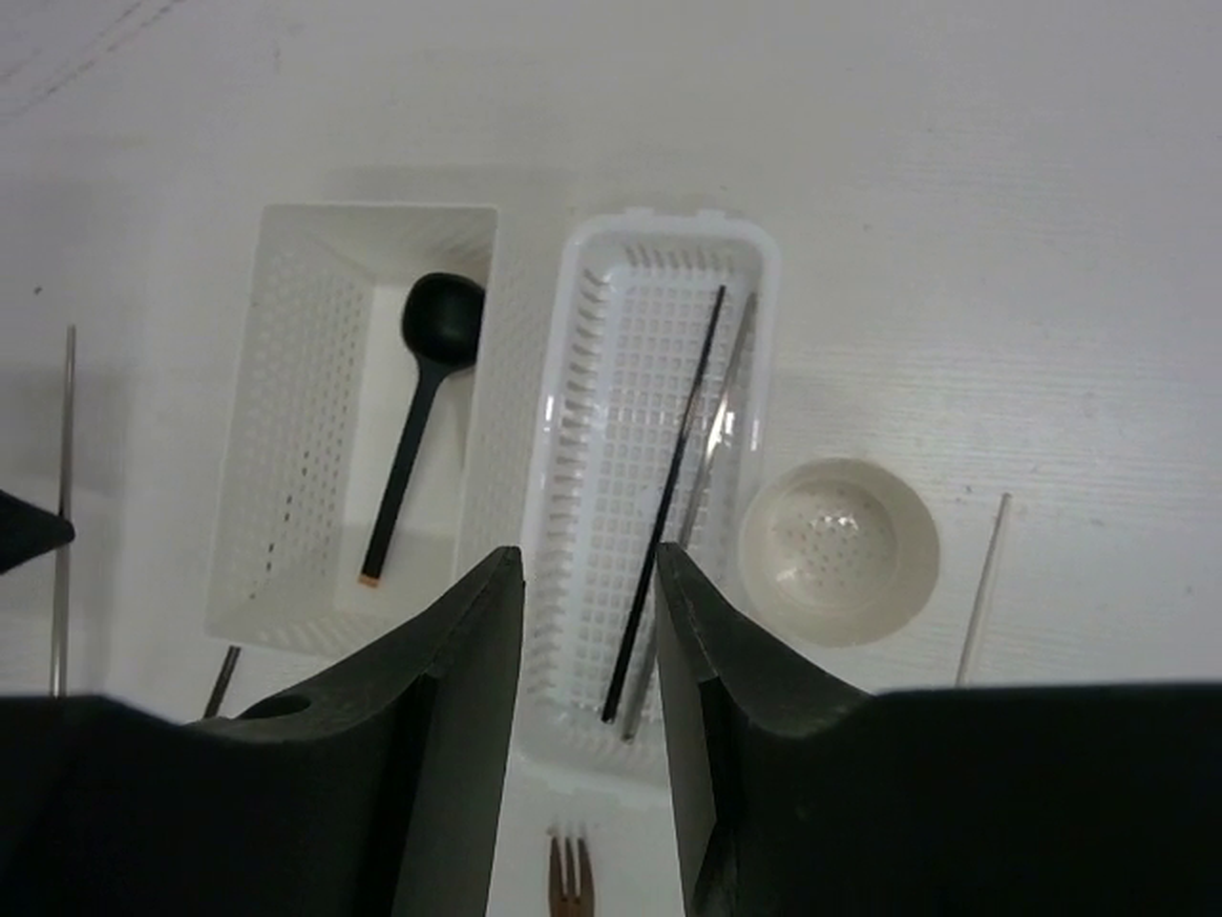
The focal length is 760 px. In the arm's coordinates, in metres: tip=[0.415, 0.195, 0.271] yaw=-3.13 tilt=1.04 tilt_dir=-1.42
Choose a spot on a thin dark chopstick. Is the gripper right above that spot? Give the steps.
Thin dark chopstick: at (697, 383)
Where the gripper would land: (715, 569)
Error right in the image ≈ -0.006 m
Error up in the image ≈ 0.094 m
Image right, in the arm's axes = (cos(yaw), sin(yaw)) = (cos(-3.13), sin(-3.13)) = (-1.000, -0.012)
Image up, in the arm's axes = (-sin(yaw), cos(yaw)) = (0.012, -1.000)
Move = error right * image right + error up * image up = -0.006 * (-1.000, -0.012) + 0.094 * (0.012, -1.000) = (0.007, -0.094) m
New position = tip + move = (0.415, 0.195) + (0.007, -0.094) = (0.422, 0.101) m
Distance to move = sqrt(0.007^2 + (-0.094)^2) = 0.094 m
Lined up (within 0.02 m)? 0.094 >= 0.02, so no
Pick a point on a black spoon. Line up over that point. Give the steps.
Black spoon: at (443, 310)
Where the gripper would land: (715, 569)
Error right in the image ≈ -0.124 m
Error up in the image ≈ 0.127 m
Image right, in the arm's axes = (cos(yaw), sin(yaw)) = (cos(-3.13), sin(-3.13)) = (-1.000, -0.012)
Image up, in the arm's axes = (-sin(yaw), cos(yaw)) = (0.012, -1.000)
Move = error right * image right + error up * image up = -0.124 * (-1.000, -0.012) + 0.127 * (0.012, -1.000) = (0.126, -0.126) m
New position = tip + move = (0.415, 0.195) + (0.126, -0.126) = (0.541, 0.069) m
Distance to move = sqrt(0.126^2 + (-0.126)^2) = 0.178 m
Lined up before the move (within 0.02 m)? 0.178 >= 0.02, so no
